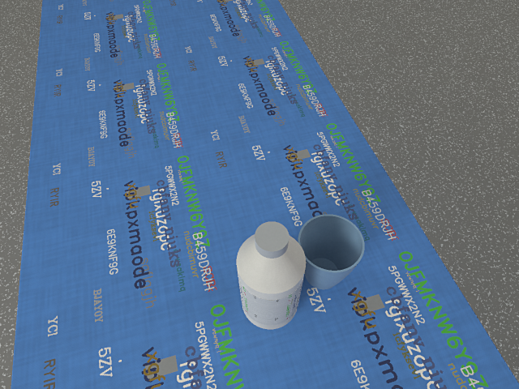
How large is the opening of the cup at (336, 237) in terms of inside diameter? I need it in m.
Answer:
0.07
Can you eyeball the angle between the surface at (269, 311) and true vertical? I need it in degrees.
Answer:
0
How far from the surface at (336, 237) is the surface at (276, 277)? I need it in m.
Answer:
0.14
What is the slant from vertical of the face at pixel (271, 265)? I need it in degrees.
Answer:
34
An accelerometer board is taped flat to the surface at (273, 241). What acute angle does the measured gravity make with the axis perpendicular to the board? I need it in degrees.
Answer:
0
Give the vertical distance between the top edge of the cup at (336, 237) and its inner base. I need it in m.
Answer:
0.08
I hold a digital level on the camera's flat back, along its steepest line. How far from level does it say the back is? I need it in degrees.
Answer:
36
